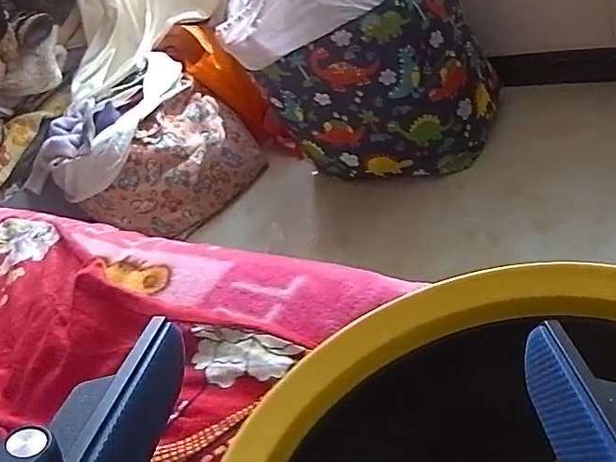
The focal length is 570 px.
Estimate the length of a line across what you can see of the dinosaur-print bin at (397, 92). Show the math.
Physical size ≈ 48.7 cm
Opposite edges: (313, 160), (469, 28)
Size in the image = √((469 − 313)² + (160 − 28)²) = 204 px
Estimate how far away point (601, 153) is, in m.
1.153
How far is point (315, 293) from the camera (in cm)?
38.6
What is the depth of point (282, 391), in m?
0.255
